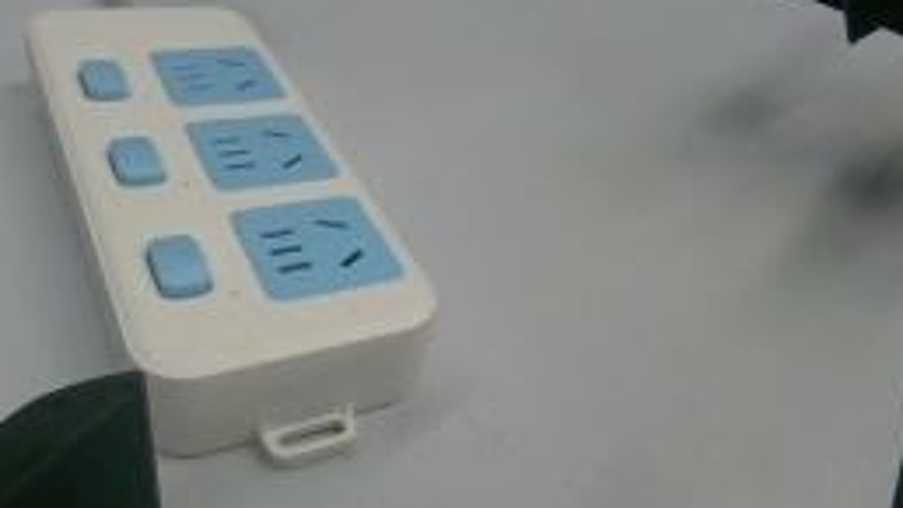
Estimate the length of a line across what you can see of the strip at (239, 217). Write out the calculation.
Physical size ≈ 7.0 cm
Edges: (96, 260), (358, 183)
Size in pixels = √((358 − 96)² + (260 − 183)²) = 273 px
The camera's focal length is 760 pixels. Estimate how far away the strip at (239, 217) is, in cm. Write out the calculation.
Depth = focal length × physical size / size in pixels = 760 × 7.0 / 273 = 19.5 cm
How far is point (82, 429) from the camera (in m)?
0.073
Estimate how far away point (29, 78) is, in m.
0.263
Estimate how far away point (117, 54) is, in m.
0.230
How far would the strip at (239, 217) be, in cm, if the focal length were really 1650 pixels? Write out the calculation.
Depth = focal length × physical size / size in pixels = 1650 × 7.0 / 273 = 42.3 cm
